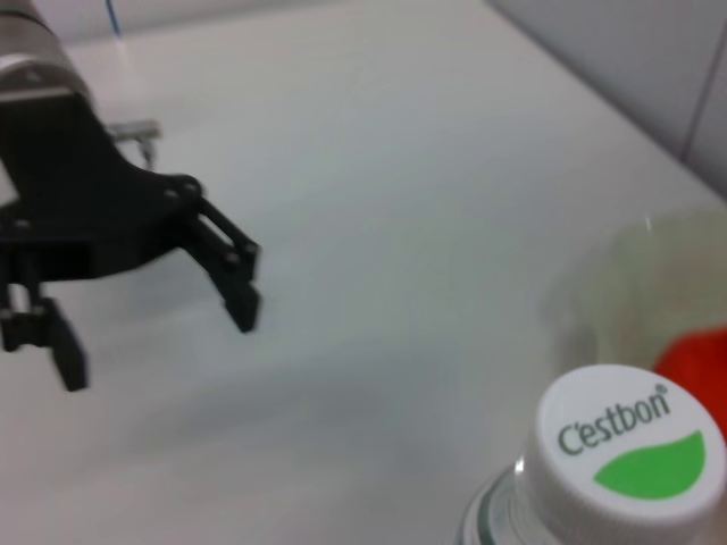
quick q: the spot at (x=101, y=432) farther from cam than the spot at (x=543, y=172)? No.
closer to camera: the spot at (x=290, y=343) or the spot at (x=458, y=137)? The spot at (x=290, y=343).
Depth to the spot at (x=344, y=430), please. Approximately 40.0 centimeters.
Between the spot at (x=591, y=168) and the spot at (x=476, y=302), which is further from where the shot was taken? The spot at (x=591, y=168).
What is the true 3D distance from the spot at (x=344, y=430) to the spot at (x=458, y=137)? Approximately 31.1 centimeters.
